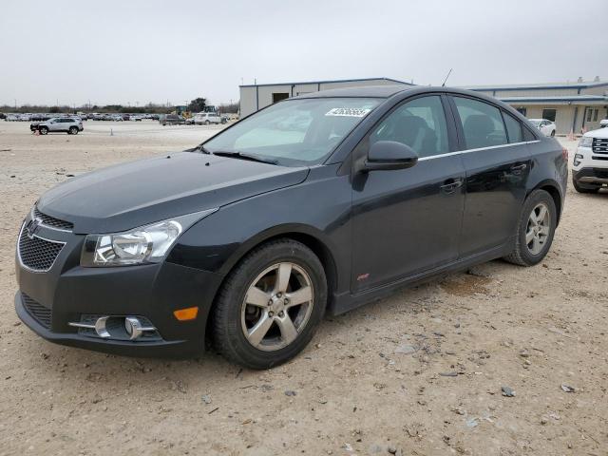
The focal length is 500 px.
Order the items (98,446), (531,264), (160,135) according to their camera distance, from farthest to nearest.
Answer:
(160,135) → (531,264) → (98,446)

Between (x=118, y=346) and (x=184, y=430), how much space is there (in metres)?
0.54

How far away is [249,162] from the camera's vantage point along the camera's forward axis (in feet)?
11.1

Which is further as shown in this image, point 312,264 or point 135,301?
point 312,264

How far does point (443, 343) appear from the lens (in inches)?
134

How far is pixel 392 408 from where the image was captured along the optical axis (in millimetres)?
2664

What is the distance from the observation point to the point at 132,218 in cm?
258

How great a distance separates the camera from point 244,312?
9.23 feet

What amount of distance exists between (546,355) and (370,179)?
63.1 inches

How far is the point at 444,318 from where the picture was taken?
12.4 feet

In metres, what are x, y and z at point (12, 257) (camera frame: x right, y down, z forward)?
(-2.91, 0.30, 5.04)

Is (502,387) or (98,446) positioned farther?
(502,387)

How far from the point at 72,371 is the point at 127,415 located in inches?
23.8

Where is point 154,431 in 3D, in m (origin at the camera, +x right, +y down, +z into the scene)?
(-0.73, 0.99, 2.45)

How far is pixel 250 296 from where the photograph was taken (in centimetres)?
280

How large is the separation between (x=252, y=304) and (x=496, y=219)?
97.6 inches

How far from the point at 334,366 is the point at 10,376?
6.18ft

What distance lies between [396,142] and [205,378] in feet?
6.34

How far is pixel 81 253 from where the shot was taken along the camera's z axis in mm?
2547

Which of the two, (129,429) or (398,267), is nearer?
(129,429)

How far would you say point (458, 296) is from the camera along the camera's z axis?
423cm

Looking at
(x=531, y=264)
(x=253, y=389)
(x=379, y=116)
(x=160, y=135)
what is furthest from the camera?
(x=160, y=135)

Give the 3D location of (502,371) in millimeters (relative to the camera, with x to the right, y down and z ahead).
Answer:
(1192, 866, 3037)
